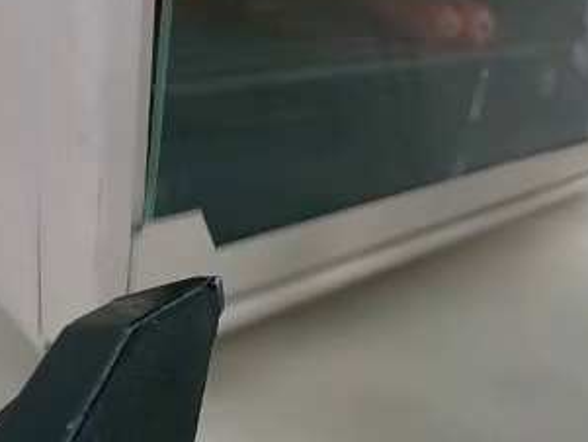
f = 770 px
Of the spot at 383,259 and the spot at 47,278, the lower depth value goes to the spot at 47,278.
Of the spot at 90,259 and the spot at 333,259, the one with the larger depth is the spot at 333,259.
The vector from the spot at 90,345 to the spot at 426,221 has a length of 199 mm.
Taking depth into account, the spot at 90,259 and the spot at 47,278 are 23 mm apart.
